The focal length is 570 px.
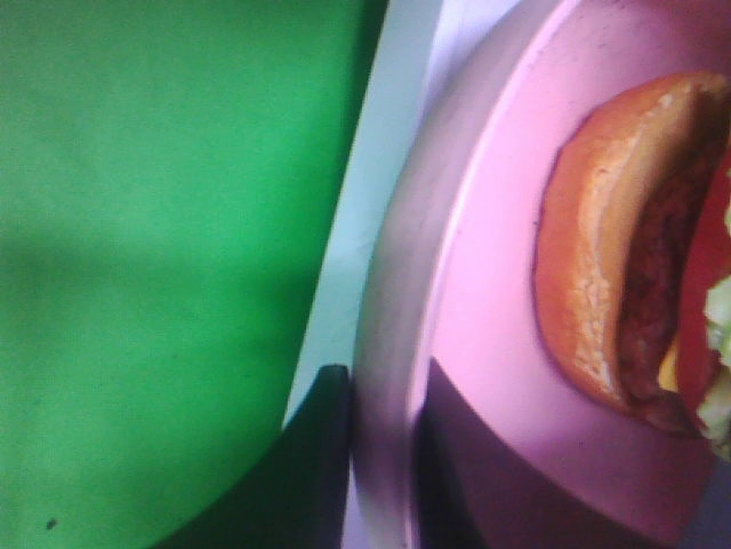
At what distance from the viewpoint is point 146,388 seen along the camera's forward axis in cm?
17.0

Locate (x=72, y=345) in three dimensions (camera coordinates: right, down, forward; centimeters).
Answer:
(-7.9, 2.5, 15.5)

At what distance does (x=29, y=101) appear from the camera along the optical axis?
0.143m

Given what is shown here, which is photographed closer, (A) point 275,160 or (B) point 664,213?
(B) point 664,213

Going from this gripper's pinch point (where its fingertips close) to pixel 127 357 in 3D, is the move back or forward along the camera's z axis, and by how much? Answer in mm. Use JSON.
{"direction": "forward", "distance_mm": 44}

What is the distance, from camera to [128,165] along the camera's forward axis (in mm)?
158

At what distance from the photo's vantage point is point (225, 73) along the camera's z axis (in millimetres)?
170

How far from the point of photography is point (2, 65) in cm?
13.8

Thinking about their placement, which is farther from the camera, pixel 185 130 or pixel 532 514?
pixel 185 130

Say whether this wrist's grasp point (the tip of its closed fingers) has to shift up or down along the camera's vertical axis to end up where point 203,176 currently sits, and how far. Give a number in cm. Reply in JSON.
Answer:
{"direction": "up", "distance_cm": 5.4}

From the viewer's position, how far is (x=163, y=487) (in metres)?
0.179

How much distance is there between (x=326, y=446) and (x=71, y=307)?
0.102m

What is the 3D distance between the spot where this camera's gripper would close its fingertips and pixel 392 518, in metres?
0.028

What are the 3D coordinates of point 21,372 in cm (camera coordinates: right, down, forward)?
(-8.9, 3.1, 14.8)

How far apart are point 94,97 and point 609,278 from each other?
142 mm

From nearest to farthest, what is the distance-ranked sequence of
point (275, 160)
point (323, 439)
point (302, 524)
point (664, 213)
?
point (302, 524) < point (323, 439) < point (664, 213) < point (275, 160)

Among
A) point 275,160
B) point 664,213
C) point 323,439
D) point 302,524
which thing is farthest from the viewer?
point 275,160

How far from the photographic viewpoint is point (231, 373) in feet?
0.618

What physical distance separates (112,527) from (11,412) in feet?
0.161

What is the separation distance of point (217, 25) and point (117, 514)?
14.6 centimetres

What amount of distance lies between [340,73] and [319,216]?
49 millimetres

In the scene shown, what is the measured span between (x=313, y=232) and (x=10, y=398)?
98 mm

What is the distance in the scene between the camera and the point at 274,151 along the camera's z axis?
0.603ft

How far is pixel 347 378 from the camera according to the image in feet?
0.351

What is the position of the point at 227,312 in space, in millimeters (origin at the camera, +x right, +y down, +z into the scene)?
(-45, 19, 185)

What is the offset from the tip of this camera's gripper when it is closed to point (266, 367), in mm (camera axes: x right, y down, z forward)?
(-34, 8, 75)

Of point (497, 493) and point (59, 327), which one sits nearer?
point (497, 493)
